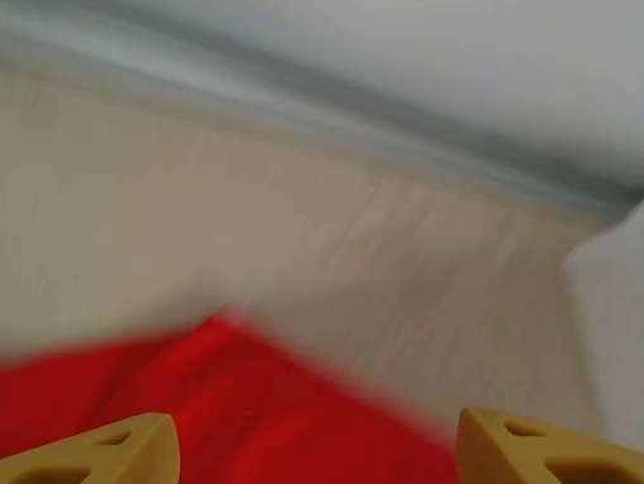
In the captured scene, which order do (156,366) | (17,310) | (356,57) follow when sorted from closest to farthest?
(17,310) → (156,366) → (356,57)

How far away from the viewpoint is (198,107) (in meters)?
0.357

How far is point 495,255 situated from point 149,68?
0.373m

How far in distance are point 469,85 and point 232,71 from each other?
24.7cm

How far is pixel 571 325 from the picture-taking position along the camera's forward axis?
56.6 centimetres

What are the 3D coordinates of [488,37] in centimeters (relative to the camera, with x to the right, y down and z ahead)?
(14.3, -17.6, 42.8)

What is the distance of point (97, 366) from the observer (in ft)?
0.924

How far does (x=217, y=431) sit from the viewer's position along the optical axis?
1.018 ft

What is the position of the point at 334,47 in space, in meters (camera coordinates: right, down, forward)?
(0.011, -0.175, 0.446)

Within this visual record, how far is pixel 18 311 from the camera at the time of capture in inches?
10.59

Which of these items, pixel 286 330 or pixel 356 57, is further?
pixel 356 57

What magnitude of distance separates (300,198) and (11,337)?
8.59 inches

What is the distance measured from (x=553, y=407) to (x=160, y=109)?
482 mm

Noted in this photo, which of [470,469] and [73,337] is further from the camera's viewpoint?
[73,337]

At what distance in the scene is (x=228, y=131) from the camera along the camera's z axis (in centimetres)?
36.7

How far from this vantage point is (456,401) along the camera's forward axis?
442 millimetres

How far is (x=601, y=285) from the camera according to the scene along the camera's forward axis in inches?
20.97

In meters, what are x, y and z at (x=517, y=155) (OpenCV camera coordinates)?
(0.234, -0.103, 0.594)

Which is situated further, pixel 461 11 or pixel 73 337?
pixel 461 11

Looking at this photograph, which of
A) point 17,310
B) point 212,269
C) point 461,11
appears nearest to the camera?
point 17,310

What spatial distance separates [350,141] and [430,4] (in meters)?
0.124

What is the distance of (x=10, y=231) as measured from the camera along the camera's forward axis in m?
0.275

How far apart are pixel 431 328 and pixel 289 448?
0.174 m
